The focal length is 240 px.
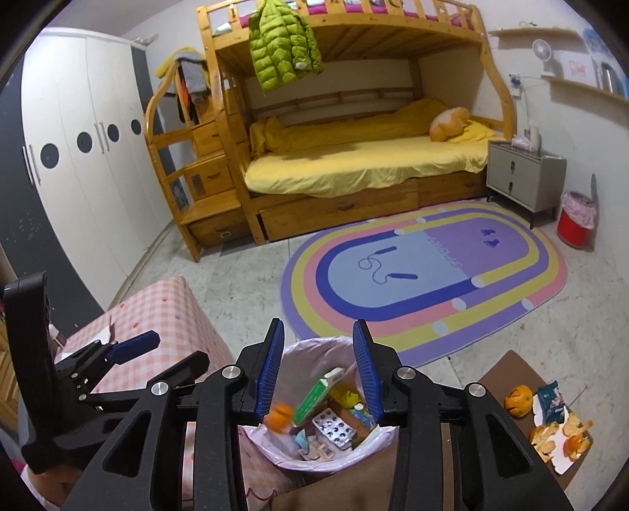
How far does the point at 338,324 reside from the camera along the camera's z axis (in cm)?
82.8

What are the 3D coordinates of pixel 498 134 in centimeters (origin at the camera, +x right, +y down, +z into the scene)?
(136.8, -100.9, 124.4)

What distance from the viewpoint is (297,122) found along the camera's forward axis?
2.192 meters

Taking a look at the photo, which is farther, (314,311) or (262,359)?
(314,311)

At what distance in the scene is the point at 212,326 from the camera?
62.7 centimetres

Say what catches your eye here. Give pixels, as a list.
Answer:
- peel (280,415)

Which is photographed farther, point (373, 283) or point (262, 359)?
point (373, 283)

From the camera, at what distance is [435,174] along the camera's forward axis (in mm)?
1233

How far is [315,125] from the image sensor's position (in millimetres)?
2111

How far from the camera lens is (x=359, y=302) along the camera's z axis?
2.918ft

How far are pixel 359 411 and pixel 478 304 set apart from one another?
1.936ft

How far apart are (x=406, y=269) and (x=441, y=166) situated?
0.738 meters

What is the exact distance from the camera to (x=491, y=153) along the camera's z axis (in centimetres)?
110.1

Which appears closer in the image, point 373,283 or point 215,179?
point 373,283

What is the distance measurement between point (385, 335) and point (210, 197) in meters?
1.410

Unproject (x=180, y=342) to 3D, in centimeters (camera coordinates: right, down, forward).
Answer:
(-23.9, 13.1, 36.0)

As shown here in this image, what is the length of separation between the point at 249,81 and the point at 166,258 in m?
1.900

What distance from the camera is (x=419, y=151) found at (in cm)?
130.9
